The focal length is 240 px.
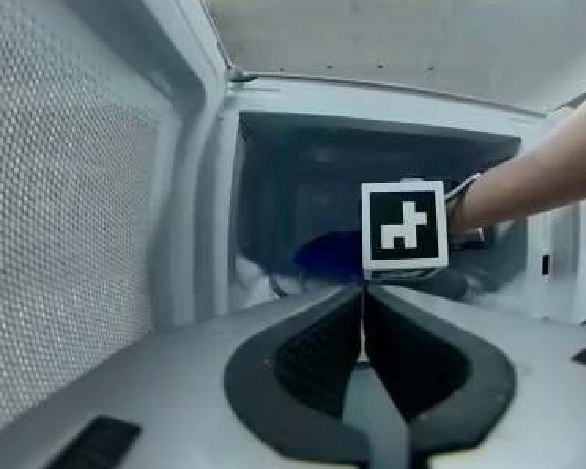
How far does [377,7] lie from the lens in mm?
2249

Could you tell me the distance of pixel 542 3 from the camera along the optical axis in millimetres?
983

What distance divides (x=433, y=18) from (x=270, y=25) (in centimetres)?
274.2

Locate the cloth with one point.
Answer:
[326,254]

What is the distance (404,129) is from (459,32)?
4398 mm

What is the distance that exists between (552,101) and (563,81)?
0.373 metres

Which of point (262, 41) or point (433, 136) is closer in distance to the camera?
point (433, 136)

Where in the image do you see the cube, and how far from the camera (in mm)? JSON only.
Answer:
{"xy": [404, 227], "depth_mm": 160}

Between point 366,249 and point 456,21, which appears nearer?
point 366,249

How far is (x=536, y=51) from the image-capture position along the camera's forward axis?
1.567 m

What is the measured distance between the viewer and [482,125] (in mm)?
158

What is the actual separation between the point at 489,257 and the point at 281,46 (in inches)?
195.11

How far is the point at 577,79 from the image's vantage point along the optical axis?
1.114 metres

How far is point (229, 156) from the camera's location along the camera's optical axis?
184mm

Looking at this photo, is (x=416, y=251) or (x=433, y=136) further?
(x=433, y=136)

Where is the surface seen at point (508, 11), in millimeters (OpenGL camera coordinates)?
(2864, 3018, -1431)

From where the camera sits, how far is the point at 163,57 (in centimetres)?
9.0

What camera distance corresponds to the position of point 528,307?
0.595ft

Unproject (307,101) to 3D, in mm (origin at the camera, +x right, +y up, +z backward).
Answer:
(8, 106, -172)
